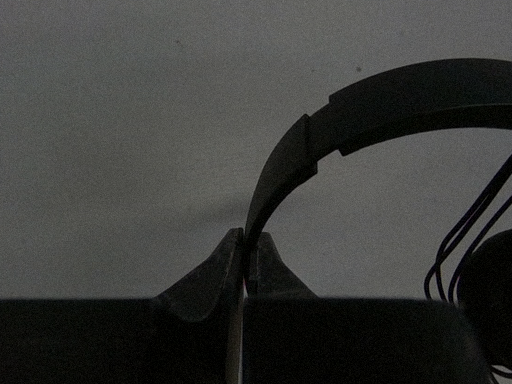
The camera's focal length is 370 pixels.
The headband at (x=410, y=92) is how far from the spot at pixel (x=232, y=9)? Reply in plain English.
Around 361 mm.
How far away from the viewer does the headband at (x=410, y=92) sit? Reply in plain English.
Somewhere near 86 mm.
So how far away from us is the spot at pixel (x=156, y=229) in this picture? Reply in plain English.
Depth: 379 mm.
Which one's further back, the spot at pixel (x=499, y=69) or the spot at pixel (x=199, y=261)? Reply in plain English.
That would be the spot at pixel (x=199, y=261).
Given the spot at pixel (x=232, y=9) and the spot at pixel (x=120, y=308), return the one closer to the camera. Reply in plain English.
The spot at pixel (x=120, y=308), by the look of it.
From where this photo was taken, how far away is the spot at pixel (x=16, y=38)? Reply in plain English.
Roughly 367 mm.
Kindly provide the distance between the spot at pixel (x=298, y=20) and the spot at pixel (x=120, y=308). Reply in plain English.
Roughly 428 mm in a straight line.
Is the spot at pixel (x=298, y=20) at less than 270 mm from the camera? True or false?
false
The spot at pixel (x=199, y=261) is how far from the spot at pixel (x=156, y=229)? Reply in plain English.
The distance is about 56 mm.
